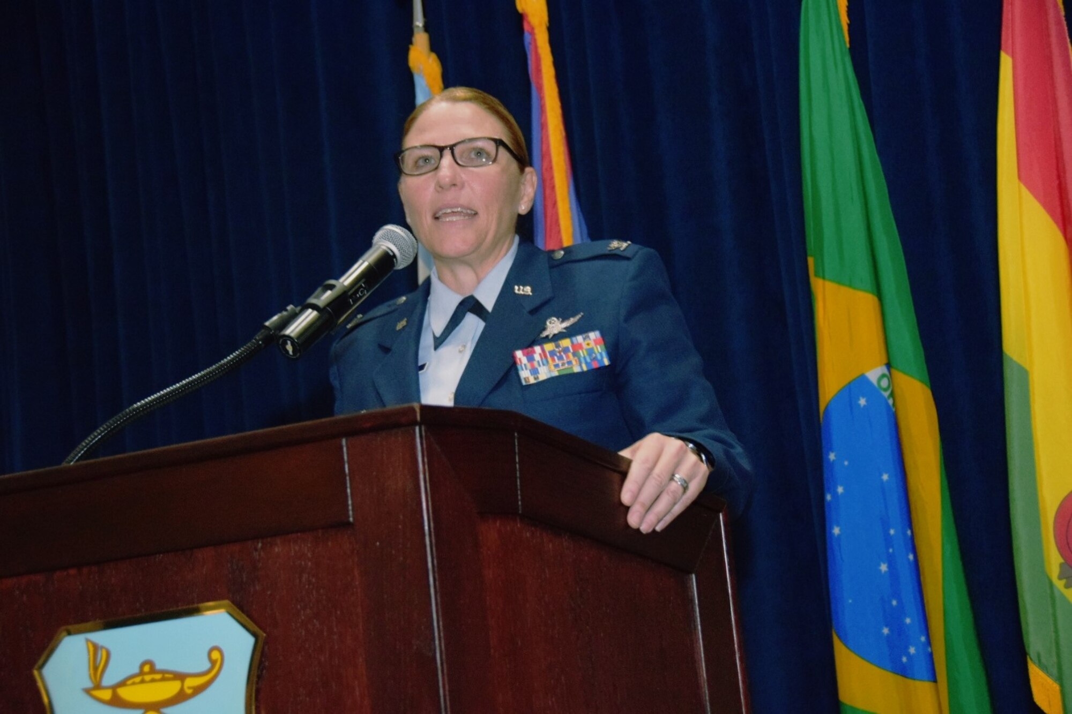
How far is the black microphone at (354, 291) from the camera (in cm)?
292.3
